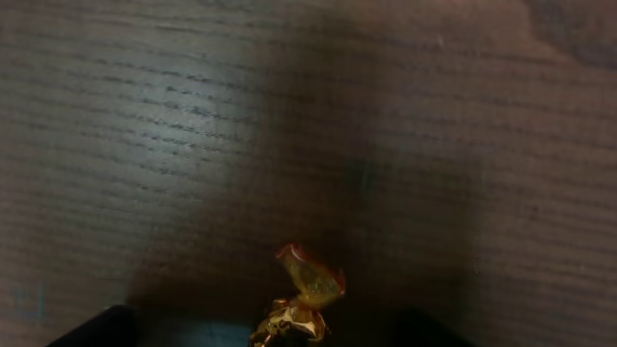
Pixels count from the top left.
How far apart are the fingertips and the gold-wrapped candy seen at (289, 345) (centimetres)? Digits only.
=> 1.7
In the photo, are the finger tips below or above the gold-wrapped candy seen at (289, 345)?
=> above
